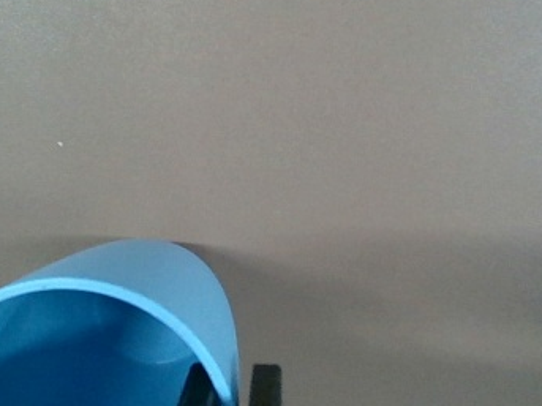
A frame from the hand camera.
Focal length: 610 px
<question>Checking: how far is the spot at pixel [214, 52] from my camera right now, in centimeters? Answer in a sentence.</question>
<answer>From the viewpoint of this photo, the spot at pixel [214, 52] is 23.1 centimeters away.</answer>
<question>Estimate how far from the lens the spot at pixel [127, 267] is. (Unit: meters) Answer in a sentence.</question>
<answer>The distance from the camera to the spot at pixel [127, 267] is 0.170 meters.</answer>
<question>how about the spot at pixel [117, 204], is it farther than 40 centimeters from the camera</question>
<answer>no</answer>
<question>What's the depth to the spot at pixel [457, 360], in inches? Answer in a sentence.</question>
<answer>The depth of the spot at pixel [457, 360] is 9.8 inches.</answer>
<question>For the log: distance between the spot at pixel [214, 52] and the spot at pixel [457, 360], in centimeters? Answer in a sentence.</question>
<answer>Taking depth into account, the spot at pixel [214, 52] and the spot at pixel [457, 360] are 15.7 centimeters apart.</answer>
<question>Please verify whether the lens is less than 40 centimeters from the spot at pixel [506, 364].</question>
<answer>yes</answer>
